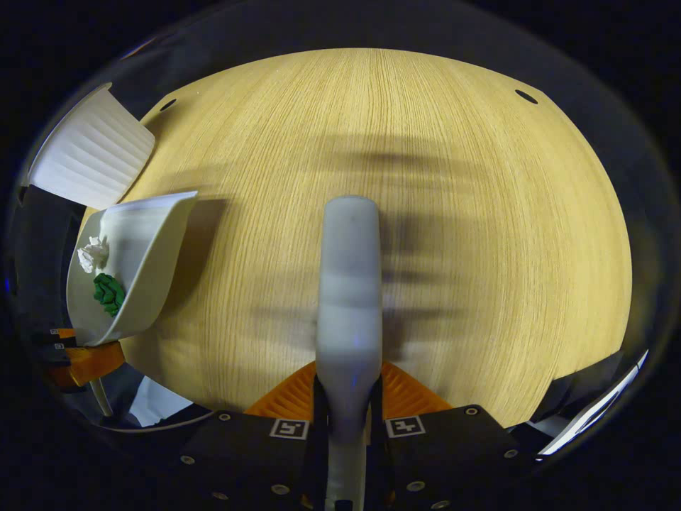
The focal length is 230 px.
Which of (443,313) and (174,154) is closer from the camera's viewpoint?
(443,313)

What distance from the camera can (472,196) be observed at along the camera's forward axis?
158 millimetres

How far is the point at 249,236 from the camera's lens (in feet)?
0.57

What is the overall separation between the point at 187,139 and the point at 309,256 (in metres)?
0.27

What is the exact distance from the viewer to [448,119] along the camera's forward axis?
0.569ft

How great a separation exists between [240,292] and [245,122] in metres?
0.22

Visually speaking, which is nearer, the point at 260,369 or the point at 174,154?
the point at 260,369

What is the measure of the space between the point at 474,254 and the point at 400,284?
65mm

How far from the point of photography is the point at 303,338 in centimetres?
15.1

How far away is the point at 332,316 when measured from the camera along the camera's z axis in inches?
4.21

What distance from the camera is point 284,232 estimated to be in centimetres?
17.0

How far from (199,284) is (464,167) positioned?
25.8 centimetres

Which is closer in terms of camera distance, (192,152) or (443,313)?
(443,313)

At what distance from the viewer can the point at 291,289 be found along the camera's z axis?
0.16 m

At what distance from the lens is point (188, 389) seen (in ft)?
0.50

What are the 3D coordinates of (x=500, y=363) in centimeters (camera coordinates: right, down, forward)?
(12.7, 9.5, 12.6)

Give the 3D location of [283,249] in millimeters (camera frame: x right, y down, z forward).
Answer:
(-43, -5, 167)

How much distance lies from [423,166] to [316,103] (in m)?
0.14

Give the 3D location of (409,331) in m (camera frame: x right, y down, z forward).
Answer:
(0.048, 0.060, 0.145)

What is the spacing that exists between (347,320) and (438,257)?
8.9 cm

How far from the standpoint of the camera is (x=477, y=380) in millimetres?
129
